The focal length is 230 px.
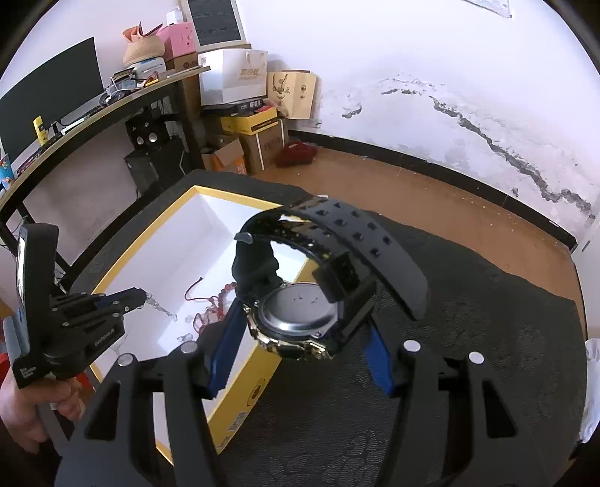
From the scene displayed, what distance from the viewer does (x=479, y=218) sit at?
1.045 metres

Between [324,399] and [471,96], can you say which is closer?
[324,399]

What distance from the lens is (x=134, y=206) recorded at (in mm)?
1146

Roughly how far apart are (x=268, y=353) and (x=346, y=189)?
116.2cm

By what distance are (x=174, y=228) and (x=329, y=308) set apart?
322 millimetres

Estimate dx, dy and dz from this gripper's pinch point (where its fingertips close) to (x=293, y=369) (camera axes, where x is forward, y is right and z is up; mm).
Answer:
(125, -11, -116)

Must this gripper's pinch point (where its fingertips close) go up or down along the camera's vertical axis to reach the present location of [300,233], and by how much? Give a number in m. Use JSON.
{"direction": "up", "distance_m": 0.041}

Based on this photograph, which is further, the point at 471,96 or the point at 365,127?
the point at 365,127

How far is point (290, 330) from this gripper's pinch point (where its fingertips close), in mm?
34

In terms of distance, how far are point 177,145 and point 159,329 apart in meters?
0.979

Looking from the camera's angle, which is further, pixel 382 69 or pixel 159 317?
pixel 382 69

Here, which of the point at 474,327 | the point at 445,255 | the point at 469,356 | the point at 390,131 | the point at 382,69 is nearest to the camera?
the point at 469,356

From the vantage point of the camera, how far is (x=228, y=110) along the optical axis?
999mm

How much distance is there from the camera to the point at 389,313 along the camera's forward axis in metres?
0.295

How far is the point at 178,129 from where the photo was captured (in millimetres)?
986

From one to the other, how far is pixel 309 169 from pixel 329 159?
0.187 meters

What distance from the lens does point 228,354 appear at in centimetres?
8.5

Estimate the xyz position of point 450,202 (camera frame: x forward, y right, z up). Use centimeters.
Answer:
(114.3, 88.4, 25.4)

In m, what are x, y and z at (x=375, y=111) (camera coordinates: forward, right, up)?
(1.222, 0.467, 0.845)

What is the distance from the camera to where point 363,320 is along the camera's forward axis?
94 mm

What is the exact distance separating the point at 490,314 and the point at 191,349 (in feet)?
1.325

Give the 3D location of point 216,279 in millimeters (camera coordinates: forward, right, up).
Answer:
(346, -134, -55)

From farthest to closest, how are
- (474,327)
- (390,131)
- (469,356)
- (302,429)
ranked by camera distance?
(390,131), (474,327), (302,429), (469,356)

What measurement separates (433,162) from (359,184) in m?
0.547

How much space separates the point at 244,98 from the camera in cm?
116.9

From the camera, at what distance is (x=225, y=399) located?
14.3cm

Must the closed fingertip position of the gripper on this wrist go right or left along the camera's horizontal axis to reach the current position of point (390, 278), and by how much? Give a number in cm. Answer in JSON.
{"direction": "right", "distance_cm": 2.9}
